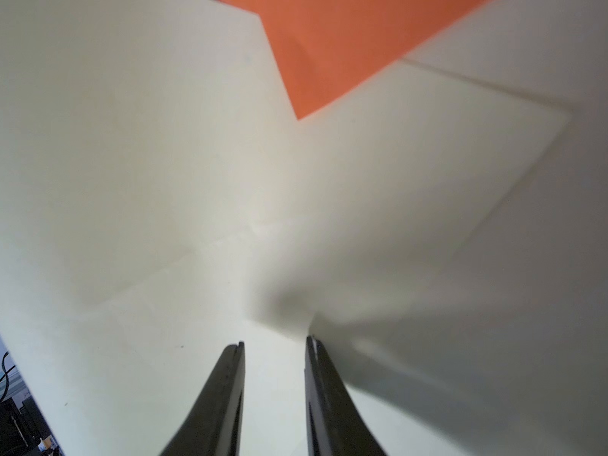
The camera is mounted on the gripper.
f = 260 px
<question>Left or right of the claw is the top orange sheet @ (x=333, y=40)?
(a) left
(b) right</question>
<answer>b</answer>
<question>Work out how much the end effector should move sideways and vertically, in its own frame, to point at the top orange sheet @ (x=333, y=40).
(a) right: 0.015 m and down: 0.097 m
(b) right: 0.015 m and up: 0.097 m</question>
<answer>b</answer>
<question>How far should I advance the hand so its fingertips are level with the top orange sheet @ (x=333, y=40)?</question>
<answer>0.011 m</answer>
